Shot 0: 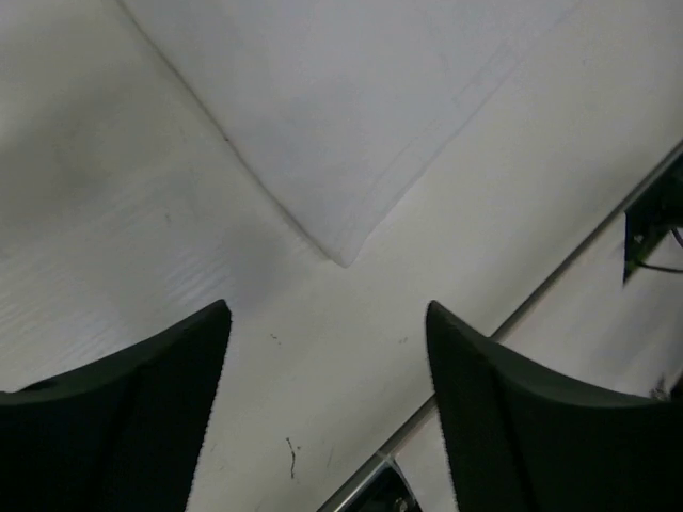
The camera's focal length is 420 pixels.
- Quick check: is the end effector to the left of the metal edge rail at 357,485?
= Yes
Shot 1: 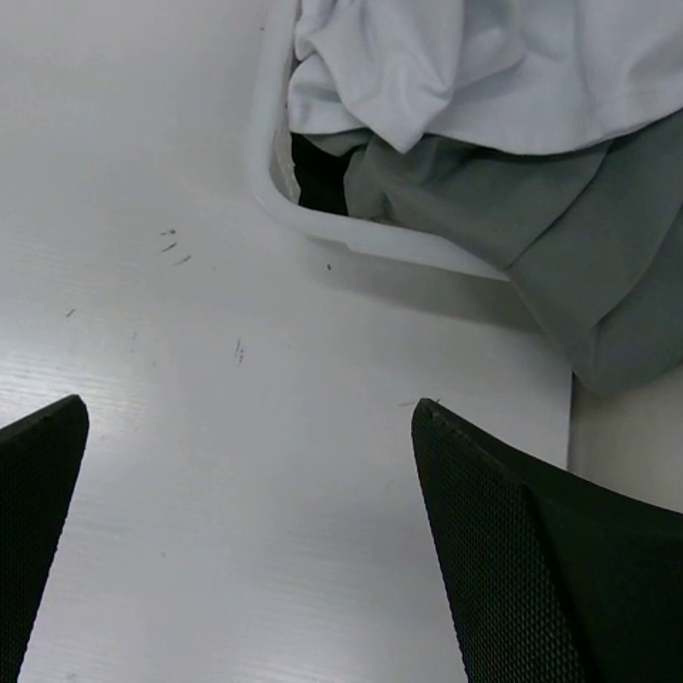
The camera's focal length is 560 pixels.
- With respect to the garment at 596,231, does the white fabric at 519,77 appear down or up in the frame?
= up
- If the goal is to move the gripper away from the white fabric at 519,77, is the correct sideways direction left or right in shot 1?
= left
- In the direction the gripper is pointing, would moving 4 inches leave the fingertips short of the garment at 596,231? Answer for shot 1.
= Yes
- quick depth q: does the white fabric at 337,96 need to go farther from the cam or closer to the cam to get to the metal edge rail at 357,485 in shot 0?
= farther
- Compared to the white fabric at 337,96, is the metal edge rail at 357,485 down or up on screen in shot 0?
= down
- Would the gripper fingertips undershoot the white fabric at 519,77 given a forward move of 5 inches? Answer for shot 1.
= Yes
